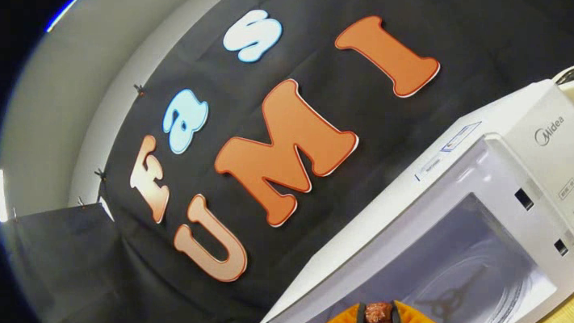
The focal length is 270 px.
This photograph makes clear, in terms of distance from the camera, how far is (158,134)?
0.913 m

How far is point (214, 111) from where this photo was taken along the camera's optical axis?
2.720ft

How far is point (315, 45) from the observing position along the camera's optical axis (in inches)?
27.51

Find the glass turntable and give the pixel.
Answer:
(477, 296)

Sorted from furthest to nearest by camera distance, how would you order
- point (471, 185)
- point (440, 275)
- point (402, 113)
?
point (402, 113) > point (440, 275) > point (471, 185)

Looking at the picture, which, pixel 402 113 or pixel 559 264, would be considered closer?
pixel 559 264

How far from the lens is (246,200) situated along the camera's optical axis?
0.773m

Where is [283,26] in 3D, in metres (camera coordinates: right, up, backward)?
(-0.051, 0.495, -0.746)

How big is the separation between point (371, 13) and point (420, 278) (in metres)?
0.813

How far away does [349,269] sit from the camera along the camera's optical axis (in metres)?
0.208

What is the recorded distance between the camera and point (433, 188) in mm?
178

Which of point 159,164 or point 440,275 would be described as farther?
point 159,164

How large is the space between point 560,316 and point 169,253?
1.052 meters

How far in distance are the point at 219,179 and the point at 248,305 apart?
0.476m

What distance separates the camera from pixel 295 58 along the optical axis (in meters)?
0.720

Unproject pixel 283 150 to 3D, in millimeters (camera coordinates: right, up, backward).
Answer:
(-10, 35, -732)

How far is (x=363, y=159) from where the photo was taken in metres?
0.646

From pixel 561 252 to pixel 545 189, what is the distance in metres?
0.102
